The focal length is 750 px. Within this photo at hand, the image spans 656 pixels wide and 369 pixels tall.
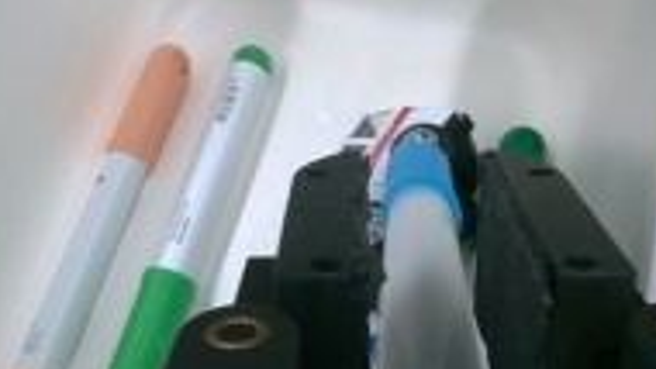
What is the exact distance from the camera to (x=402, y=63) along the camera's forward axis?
270 millimetres

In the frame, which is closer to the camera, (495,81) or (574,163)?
(574,163)

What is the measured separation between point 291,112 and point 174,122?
4.3 cm

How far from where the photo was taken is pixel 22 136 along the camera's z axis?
0.248m

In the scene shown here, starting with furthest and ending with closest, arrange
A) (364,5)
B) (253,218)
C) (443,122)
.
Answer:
(364,5) > (253,218) > (443,122)

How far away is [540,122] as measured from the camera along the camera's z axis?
24.8 cm

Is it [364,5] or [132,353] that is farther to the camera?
[364,5]

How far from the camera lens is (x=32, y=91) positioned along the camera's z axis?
249 millimetres

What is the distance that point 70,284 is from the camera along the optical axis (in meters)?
0.246

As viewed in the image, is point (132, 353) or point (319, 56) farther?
point (319, 56)

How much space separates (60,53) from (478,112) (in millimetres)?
140

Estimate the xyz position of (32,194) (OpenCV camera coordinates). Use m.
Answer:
(-0.097, 0.004, 0.255)

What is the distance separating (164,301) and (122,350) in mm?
19

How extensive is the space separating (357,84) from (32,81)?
106 mm

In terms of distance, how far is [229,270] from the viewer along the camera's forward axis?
0.249 meters

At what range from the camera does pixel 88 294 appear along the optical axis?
246 mm

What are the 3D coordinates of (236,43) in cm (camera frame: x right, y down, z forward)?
(-3.3, -5.1, 28.2)

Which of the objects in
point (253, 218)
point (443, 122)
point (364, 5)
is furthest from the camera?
point (364, 5)

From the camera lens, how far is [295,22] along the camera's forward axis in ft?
0.925

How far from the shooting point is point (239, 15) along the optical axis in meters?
0.284

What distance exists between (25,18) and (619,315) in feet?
0.705

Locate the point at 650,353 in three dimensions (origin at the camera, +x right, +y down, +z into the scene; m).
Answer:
(0.030, 0.016, 0.067)

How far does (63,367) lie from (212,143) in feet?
0.283
